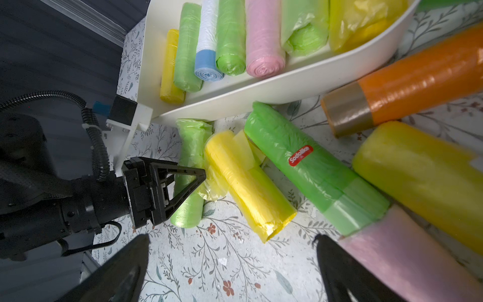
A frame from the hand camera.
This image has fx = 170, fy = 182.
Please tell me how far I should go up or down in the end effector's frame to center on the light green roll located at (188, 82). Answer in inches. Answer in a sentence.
The gripper's vertical error to the light green roll located at (188, 82), expressed in its own frame, is 2 in up.
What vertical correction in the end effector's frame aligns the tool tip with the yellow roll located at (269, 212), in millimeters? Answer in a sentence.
The up/down offset of the yellow roll located at (269, 212) from the tool axis, in the gripper's frame, is 39 mm down.
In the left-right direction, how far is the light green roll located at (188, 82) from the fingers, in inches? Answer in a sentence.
The left/right gap between the gripper fingers and the light green roll located at (188, 82) measures 3 in to the left.
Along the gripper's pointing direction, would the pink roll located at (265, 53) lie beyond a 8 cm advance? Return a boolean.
true
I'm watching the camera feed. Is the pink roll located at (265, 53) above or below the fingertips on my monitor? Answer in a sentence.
In the image, the pink roll located at (265, 53) is above the fingertips.
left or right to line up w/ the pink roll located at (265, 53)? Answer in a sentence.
With the gripper as reference, the pink roll located at (265, 53) sits to the right.
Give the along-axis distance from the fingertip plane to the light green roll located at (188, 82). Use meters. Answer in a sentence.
The light green roll located at (188, 82) lies ahead of the gripper tips, along the gripper axis, by 0.24 m.
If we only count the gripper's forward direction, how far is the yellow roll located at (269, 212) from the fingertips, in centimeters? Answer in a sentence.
Along the tool axis, the yellow roll located at (269, 212) sits beyond the tool tip by 6 cm.
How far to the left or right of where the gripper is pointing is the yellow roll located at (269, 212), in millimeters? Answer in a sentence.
To be in line with the yellow roll located at (269, 212), the fingertips should slide 34 mm to the right.
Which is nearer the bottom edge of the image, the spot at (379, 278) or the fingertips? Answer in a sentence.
The spot at (379, 278) is nearer the bottom of the image than the fingertips.
